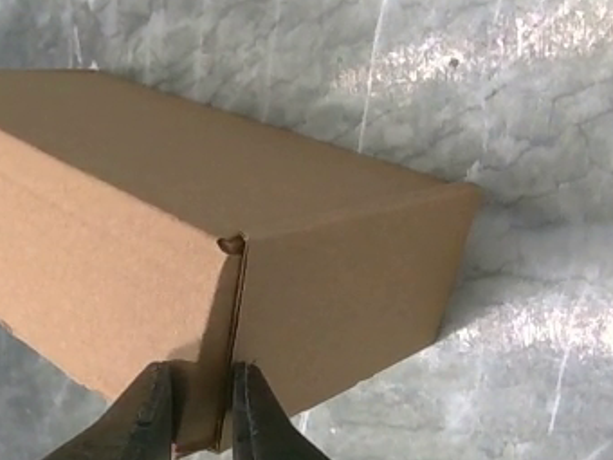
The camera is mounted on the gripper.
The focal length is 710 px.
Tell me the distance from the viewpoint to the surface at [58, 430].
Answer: about 15.1 inches
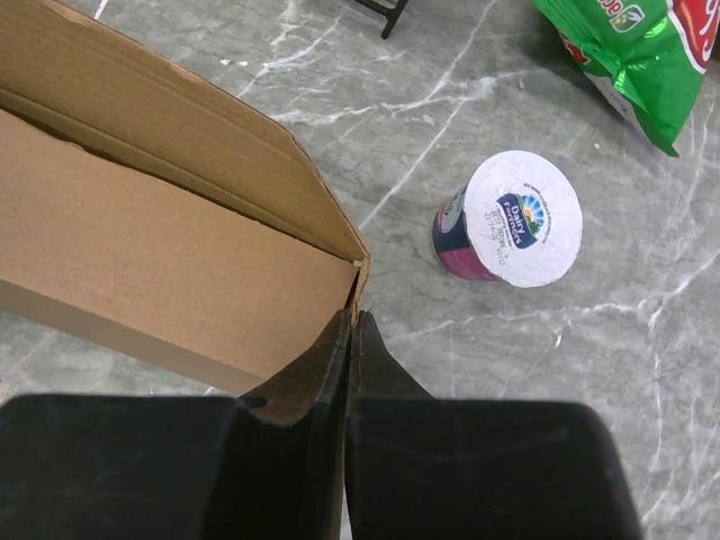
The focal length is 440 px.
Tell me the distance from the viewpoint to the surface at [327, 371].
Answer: about 3.6 inches
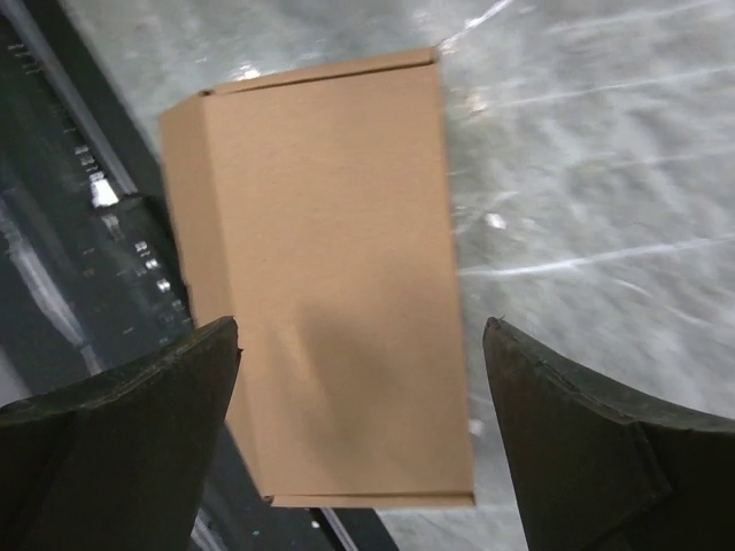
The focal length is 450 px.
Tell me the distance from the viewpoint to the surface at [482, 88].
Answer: about 8.3 inches
